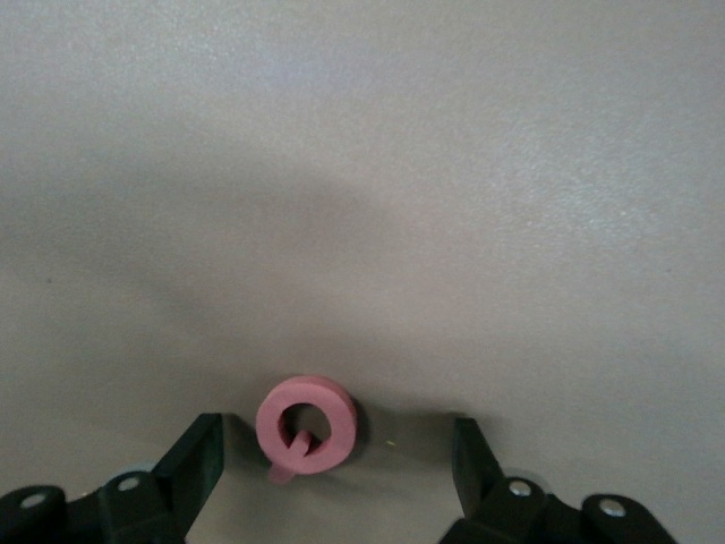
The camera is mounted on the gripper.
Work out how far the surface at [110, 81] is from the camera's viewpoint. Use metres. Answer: 0.131 m
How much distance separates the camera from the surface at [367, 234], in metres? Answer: 0.136 m
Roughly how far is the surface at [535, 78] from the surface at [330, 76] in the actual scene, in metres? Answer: 0.060 m
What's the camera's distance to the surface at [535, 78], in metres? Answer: 0.127 m
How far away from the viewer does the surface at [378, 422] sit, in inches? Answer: 5.8 in
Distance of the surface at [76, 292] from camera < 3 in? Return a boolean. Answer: false
